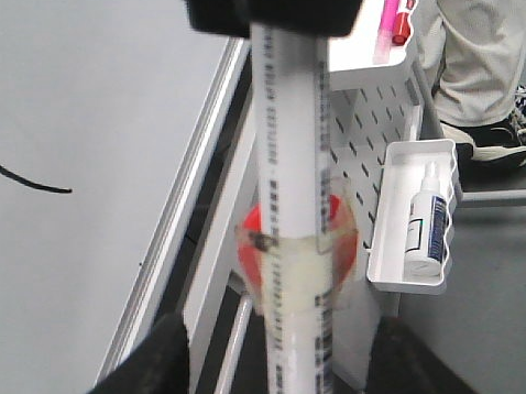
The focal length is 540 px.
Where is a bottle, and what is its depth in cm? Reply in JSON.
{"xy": [425, 251], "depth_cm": 59.0}
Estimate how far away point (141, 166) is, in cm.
29.4
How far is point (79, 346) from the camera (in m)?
0.254
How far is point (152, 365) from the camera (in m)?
0.088
